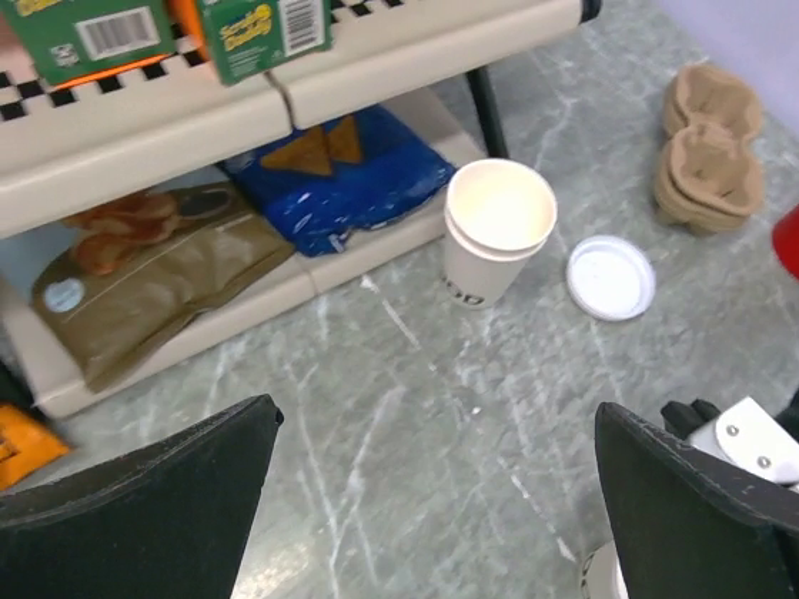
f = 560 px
What's the horizontal offset of the cup near x=502, y=206 from the tool tip in this view? Report lengths in cm. Answer: right 4.2
